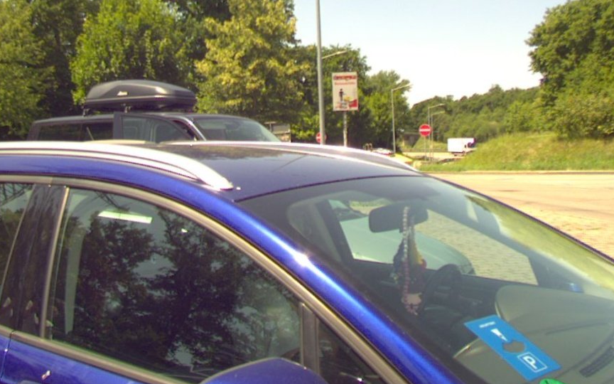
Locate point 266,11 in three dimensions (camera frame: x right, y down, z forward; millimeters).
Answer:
(-1482, -6148, 24560)

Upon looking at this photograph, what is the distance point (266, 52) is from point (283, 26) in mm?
1090

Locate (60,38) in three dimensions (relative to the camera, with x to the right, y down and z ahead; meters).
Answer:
(-19.31, -11.56, 52.72)

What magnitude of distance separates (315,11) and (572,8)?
93.9 ft

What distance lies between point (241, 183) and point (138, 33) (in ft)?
111

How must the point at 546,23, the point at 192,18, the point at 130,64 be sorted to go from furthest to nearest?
the point at 192,18 > the point at 546,23 > the point at 130,64

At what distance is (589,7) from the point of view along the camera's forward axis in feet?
163

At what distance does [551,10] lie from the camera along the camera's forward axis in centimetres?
5215

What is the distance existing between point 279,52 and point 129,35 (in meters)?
12.2

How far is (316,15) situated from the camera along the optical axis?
88.7 ft

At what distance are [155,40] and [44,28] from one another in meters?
13.4

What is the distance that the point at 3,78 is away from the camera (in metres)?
30.2

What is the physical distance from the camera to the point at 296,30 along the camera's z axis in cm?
2402

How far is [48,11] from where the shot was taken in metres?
41.2

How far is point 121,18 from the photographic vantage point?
109 ft

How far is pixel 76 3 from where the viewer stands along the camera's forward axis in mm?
48201

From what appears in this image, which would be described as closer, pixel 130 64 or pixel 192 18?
pixel 130 64

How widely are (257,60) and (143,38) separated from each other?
12.9 metres

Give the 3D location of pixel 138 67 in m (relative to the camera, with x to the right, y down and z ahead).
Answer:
(-8.23, -5.87, 33.34)

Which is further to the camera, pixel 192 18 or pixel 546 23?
pixel 192 18

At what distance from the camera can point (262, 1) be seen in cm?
2491

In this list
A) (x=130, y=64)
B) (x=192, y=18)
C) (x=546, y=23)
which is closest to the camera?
(x=130, y=64)
